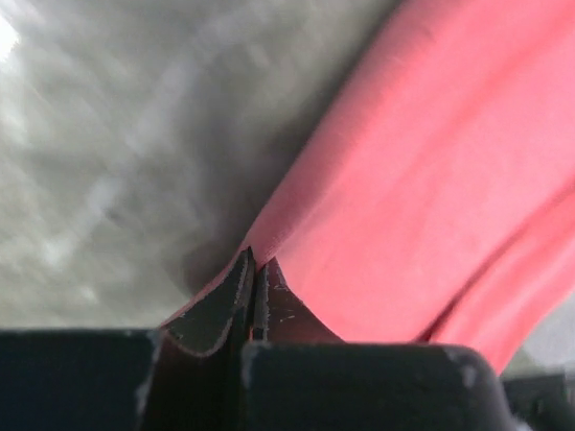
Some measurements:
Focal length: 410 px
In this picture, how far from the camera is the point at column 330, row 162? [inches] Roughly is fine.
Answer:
6
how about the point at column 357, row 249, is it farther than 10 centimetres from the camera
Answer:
Yes.
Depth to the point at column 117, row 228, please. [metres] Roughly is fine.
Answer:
0.15
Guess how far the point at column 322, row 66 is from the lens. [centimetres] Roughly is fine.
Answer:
15
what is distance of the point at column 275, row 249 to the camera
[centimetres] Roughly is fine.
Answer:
16
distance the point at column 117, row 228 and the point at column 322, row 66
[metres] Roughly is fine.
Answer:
0.10
